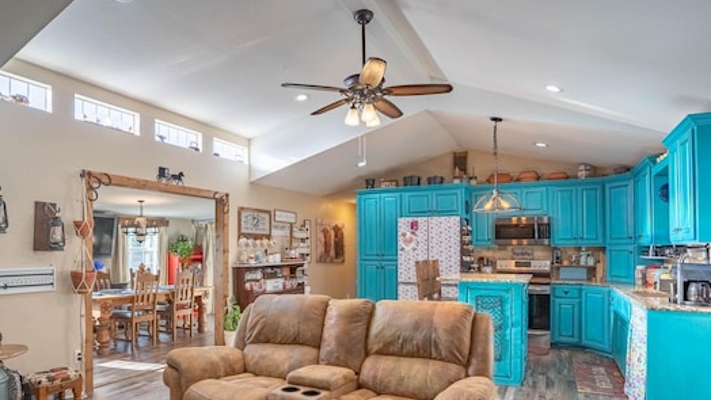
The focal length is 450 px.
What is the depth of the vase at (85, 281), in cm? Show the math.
Edges: (70, 275), (96, 275)
Real span ≈ 24.7 cm
Span in pixels = 96 − 70 = 26 px
Depth = focal length × real span ÷ span in pixels = 450 × 24.7 ÷ 26 = 427.5 cm
